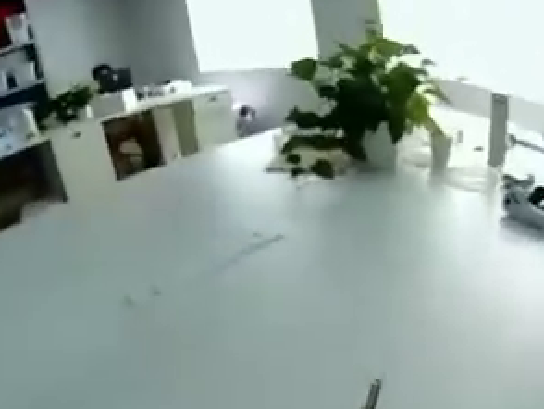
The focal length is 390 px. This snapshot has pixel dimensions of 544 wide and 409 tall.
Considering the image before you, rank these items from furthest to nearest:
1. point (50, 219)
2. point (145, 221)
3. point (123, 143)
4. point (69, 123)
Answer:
point (123, 143) → point (69, 123) → point (50, 219) → point (145, 221)

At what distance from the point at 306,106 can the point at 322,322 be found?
3178mm

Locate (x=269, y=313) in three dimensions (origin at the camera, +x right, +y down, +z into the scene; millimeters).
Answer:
(-2, 140, 496)

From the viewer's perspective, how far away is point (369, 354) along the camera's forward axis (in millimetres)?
419

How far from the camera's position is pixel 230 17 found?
373.9 centimetres

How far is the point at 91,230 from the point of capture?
0.790 meters

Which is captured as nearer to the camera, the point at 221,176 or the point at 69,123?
the point at 221,176

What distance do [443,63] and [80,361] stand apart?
261.5 centimetres

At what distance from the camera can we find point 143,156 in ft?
12.829

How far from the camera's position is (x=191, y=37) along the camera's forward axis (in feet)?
14.166

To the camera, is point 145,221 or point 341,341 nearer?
point 341,341

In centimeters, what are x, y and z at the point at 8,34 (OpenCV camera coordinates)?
(-326.9, -257.6, 410.7)

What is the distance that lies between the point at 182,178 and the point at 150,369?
0.705m

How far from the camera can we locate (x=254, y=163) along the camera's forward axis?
1.116m

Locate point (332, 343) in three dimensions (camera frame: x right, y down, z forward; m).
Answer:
(0.076, 0.158, 0.440)

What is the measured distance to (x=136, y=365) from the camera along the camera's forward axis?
0.413m

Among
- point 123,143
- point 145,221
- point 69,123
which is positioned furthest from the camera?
point 123,143

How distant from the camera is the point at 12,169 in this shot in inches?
156.93

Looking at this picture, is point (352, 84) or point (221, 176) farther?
point (221, 176)

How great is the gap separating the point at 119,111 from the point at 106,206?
2.247 meters

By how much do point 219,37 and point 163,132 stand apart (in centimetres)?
132.8

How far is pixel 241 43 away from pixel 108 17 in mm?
2560

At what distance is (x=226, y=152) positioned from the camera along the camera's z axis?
1259 mm
